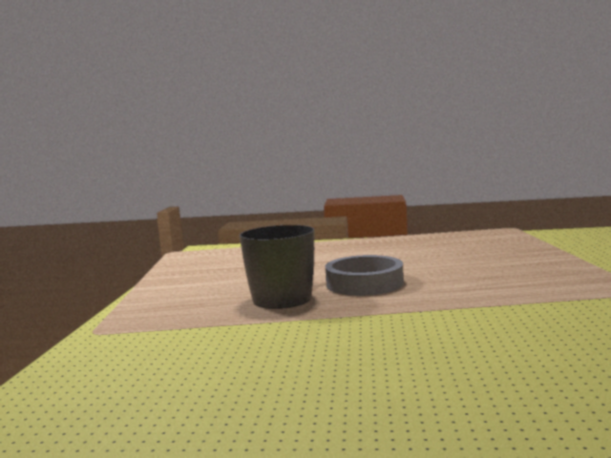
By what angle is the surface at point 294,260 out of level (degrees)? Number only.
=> 86
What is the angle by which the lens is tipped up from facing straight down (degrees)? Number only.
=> 79
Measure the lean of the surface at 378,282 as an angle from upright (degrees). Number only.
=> 0
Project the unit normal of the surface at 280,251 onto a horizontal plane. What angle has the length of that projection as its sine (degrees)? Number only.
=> 87
